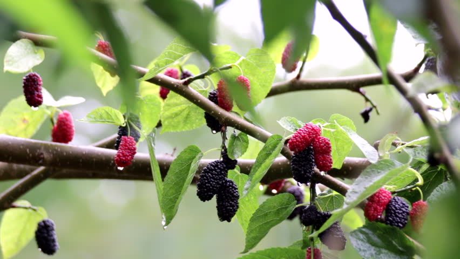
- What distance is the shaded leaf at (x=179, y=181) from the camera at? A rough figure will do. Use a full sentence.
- As far as I can tell, the shaded leaf at (x=179, y=181) is 46 centimeters from the camera.
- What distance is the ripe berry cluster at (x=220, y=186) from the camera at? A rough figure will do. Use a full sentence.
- As far as I can tell, the ripe berry cluster at (x=220, y=186) is 45 centimeters from the camera.
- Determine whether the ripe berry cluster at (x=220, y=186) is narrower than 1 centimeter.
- Nope.
